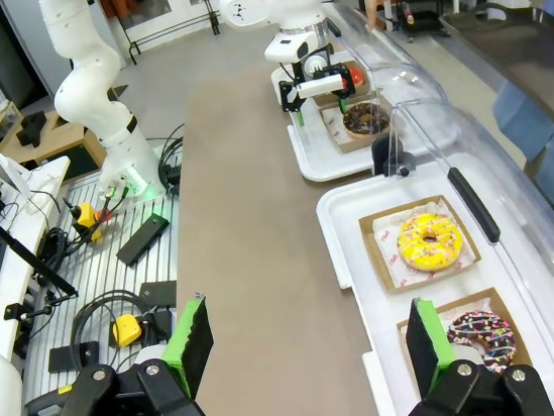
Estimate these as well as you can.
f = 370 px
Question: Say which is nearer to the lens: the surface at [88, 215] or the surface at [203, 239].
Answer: The surface at [203, 239].

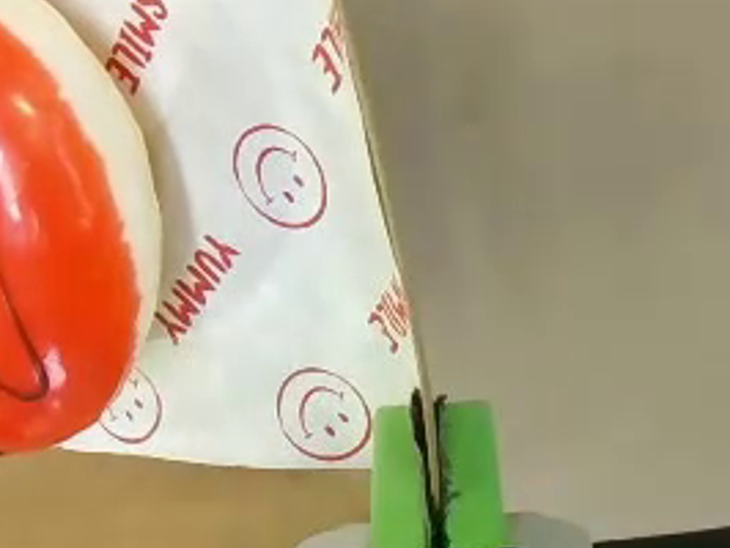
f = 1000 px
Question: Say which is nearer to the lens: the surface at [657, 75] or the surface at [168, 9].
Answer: The surface at [168, 9].

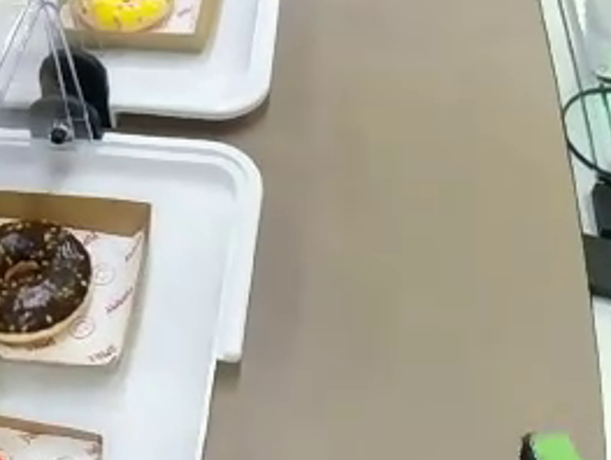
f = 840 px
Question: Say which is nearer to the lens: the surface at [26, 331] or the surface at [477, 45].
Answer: The surface at [26, 331].

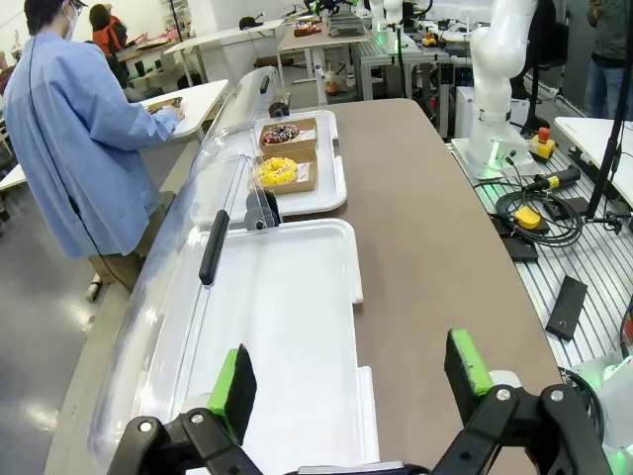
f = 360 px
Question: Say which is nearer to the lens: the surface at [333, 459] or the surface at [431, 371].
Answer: The surface at [333, 459].

